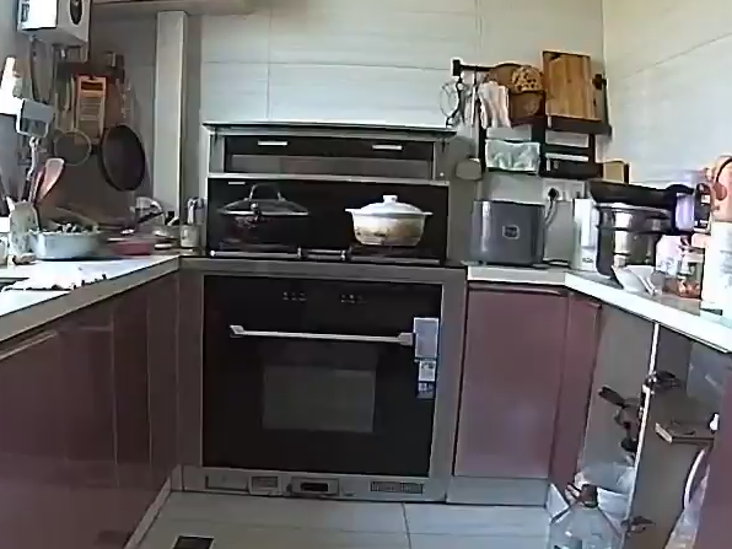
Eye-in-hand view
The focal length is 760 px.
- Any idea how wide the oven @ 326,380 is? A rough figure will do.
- roughly 0.8 m
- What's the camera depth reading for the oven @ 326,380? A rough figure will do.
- roughly 2.4 m
